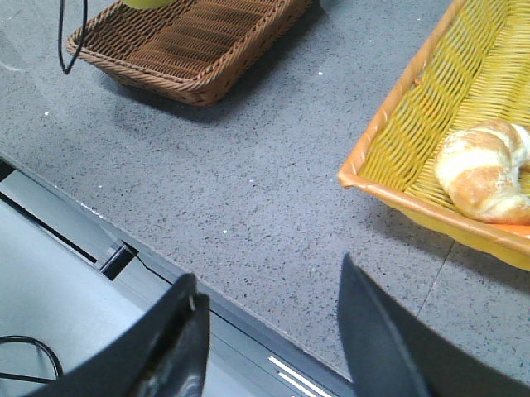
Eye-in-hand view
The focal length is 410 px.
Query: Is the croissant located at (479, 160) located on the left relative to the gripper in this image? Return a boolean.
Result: false
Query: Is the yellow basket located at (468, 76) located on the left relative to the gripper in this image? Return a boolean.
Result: false
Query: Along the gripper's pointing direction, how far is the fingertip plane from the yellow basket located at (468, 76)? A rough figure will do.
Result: 0.34 m
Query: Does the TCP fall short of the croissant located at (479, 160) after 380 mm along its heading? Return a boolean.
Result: false
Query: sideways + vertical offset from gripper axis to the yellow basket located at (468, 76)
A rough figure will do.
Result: right: 0.21 m, up: 0.03 m
